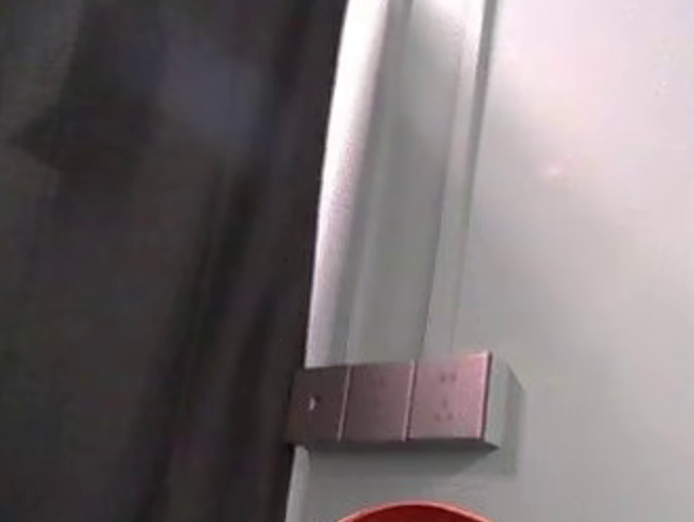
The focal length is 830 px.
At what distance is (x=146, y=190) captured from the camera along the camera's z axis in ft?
3.076

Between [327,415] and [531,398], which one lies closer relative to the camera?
[531,398]

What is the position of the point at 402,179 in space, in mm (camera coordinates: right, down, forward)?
(68, -97, 1017)

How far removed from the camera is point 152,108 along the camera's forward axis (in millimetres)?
961

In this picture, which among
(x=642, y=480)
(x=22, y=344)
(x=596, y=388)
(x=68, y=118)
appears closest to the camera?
(x=642, y=480)

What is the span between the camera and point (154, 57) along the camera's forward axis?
973 mm

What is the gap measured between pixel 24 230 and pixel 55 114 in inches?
5.21

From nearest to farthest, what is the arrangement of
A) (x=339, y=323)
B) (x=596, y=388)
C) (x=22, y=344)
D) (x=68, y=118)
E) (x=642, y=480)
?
(x=642, y=480), (x=596, y=388), (x=22, y=344), (x=68, y=118), (x=339, y=323)

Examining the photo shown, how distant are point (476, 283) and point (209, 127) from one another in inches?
14.50

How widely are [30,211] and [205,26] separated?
32.1cm

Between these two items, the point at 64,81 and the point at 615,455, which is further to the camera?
the point at 64,81

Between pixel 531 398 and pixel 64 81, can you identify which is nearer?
pixel 531 398

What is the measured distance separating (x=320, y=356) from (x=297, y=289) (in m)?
0.088

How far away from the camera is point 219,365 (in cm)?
93.5

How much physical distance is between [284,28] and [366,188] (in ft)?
0.765

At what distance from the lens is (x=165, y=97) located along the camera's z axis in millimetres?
973

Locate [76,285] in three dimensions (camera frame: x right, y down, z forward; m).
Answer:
(-0.285, 0.026, 0.875)

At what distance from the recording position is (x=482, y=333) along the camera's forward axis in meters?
0.860

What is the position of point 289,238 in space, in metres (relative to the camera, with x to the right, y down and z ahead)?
(-0.071, -0.026, 1.021)

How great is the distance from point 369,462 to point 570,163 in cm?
38.2

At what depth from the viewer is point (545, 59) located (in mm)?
930

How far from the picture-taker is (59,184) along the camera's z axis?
88.5cm

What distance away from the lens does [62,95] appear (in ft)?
2.958
